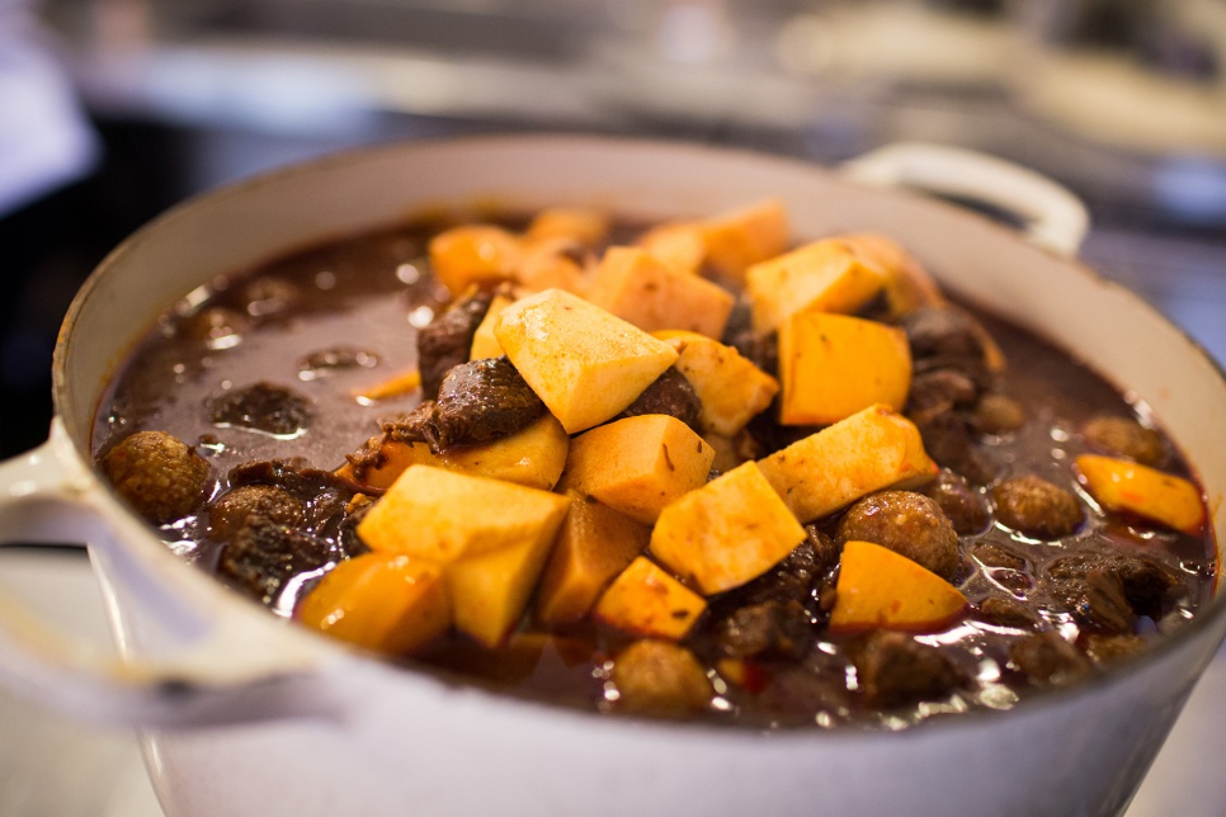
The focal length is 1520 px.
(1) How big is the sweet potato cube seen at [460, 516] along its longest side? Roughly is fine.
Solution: Approximately 2 in.
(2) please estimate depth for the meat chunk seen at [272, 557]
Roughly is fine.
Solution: I'd say 14 in.
